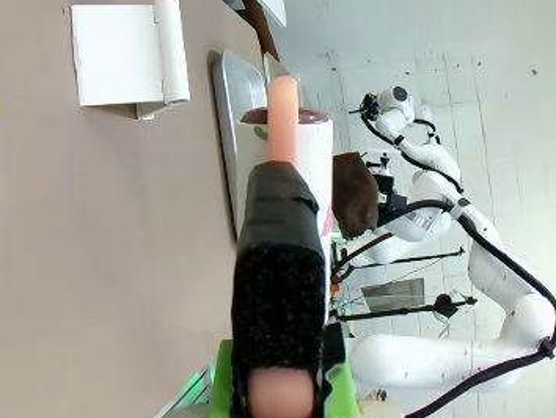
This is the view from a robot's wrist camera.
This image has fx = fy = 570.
**Question:** How far does the spot at column 198, row 126 lie from the point of view of this shot?
**Answer:** 84.8 cm

**Question:** Do you think the spot at column 84, row 407 or the spot at column 427, row 27 is closer to the camera?
**Answer:** the spot at column 84, row 407

**Question:** Let me know whether the spot at column 544, row 46 is farther from the camera than 200 cm.
**Answer:** yep

**Question:** Of the two, the spot at column 195, row 255 and the spot at column 552, row 140, which is closest to the camera?
**Answer:** the spot at column 195, row 255

**Question:** How far from the camera would you say the spot at column 154, row 198 is?
**Answer:** 66.0 cm

